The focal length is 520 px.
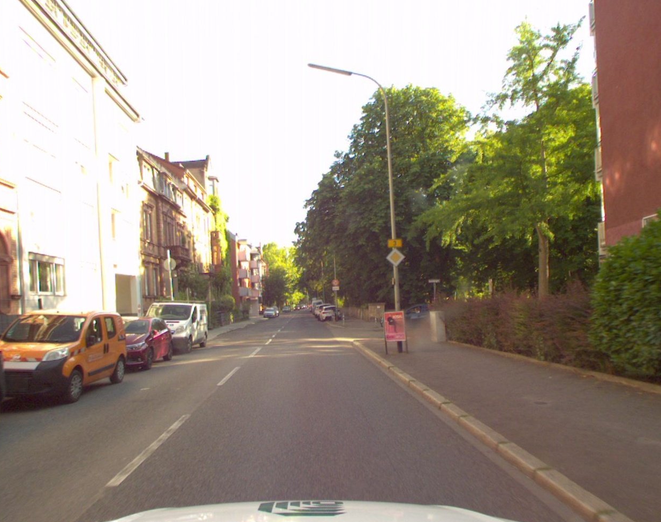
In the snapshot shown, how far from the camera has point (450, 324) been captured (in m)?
17.5

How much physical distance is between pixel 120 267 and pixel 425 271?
2361 centimetres

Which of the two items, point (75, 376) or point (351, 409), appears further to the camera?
point (75, 376)

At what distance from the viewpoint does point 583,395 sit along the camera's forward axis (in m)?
7.62

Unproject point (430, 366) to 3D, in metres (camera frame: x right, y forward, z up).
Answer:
(2.24, 11.93, -2.41)

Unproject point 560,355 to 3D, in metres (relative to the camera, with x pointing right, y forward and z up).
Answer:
(4.52, 10.55, -1.89)

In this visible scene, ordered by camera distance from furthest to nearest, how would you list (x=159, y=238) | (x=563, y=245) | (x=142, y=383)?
(x=563, y=245), (x=159, y=238), (x=142, y=383)

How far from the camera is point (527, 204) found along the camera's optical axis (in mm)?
22783

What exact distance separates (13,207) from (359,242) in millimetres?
24379

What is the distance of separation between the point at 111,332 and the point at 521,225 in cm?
1708

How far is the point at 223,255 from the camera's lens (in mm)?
57777

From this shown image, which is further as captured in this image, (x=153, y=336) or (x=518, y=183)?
(x=518, y=183)

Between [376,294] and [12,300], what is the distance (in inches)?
1407

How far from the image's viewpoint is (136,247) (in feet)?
102

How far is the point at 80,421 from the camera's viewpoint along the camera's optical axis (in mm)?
7232

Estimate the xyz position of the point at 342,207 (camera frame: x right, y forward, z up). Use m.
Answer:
(0.74, 40.22, 3.95)

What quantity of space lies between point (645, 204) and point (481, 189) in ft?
36.7

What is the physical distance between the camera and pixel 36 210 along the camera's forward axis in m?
19.5

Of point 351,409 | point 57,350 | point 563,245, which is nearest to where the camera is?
point 351,409

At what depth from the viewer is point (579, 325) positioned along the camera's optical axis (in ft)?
30.4

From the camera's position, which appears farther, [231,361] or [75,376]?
[231,361]

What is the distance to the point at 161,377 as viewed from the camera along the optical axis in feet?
39.5

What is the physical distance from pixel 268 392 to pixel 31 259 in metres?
14.1
